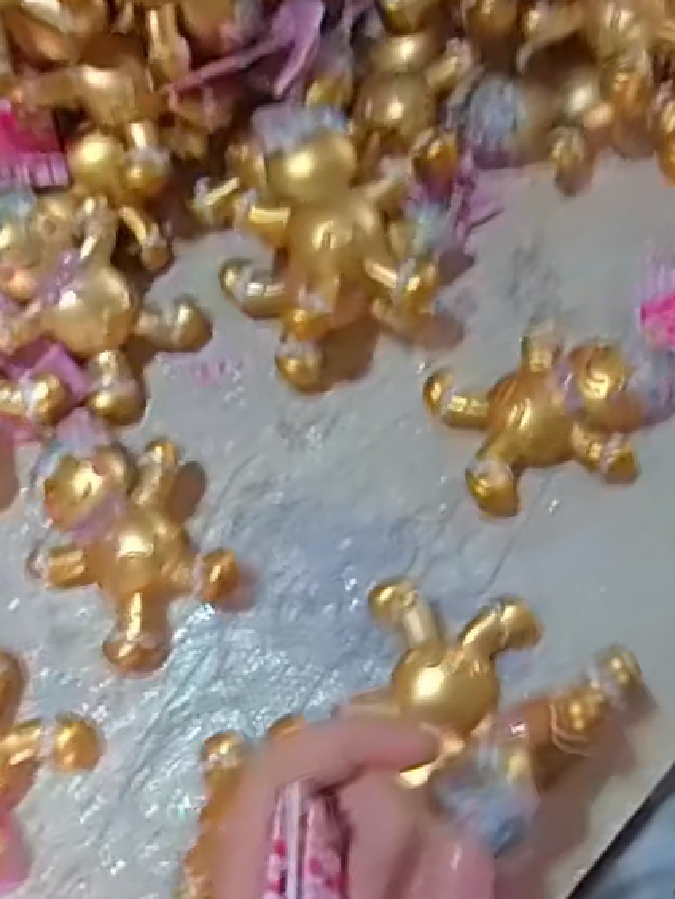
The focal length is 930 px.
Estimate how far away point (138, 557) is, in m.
0.397
